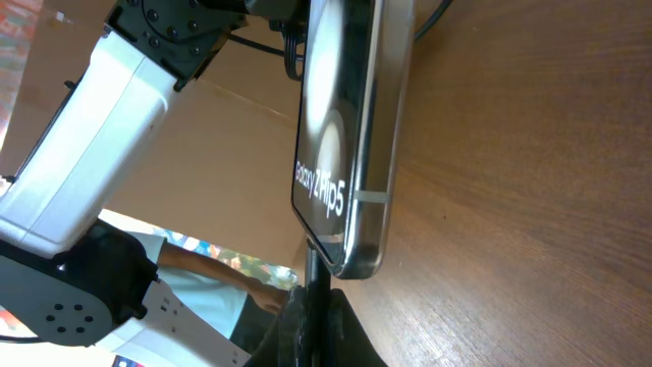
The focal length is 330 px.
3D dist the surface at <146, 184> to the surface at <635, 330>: 89.1cm
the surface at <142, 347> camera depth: 30.8cm
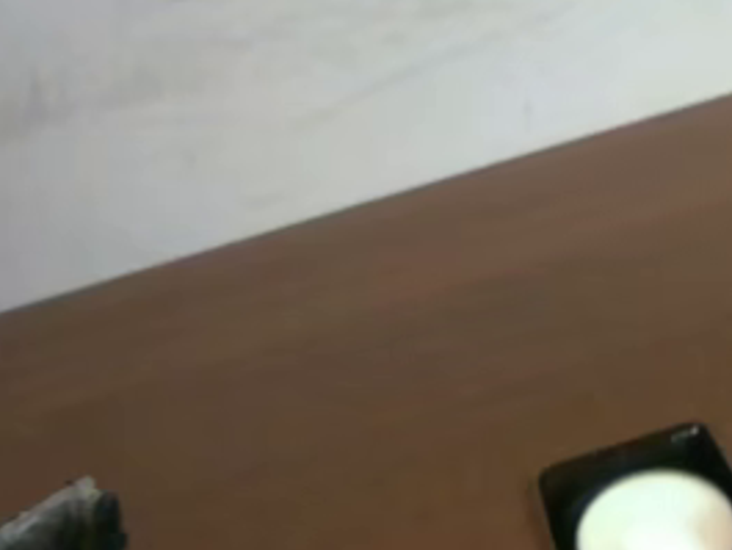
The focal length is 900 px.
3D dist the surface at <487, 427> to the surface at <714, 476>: 10.5cm
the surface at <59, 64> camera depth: 59.8cm
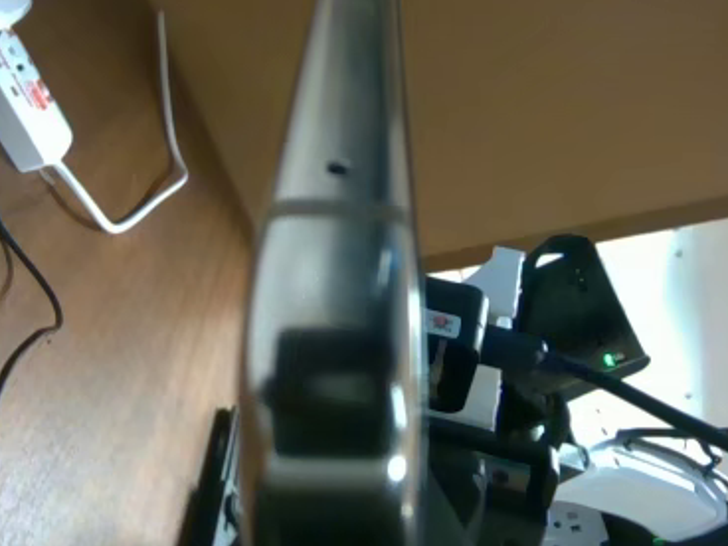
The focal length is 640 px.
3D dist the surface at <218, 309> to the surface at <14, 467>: 38.8cm
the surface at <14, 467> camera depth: 41.8cm
